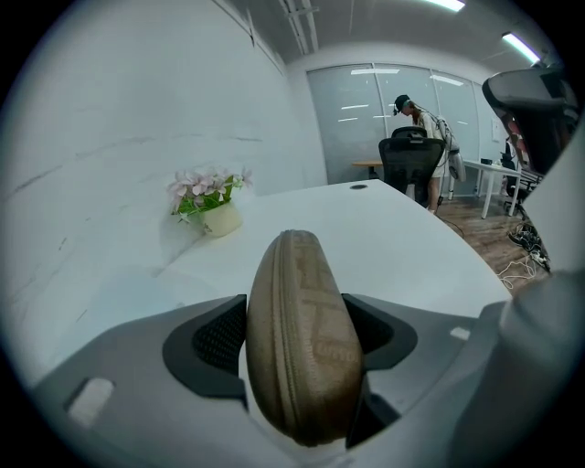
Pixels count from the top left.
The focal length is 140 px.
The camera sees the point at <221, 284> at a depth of 18.9 cm.
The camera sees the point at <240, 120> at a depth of 56.0 cm.
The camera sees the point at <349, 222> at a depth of 27.3 cm.
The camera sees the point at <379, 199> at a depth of 33.9 cm.
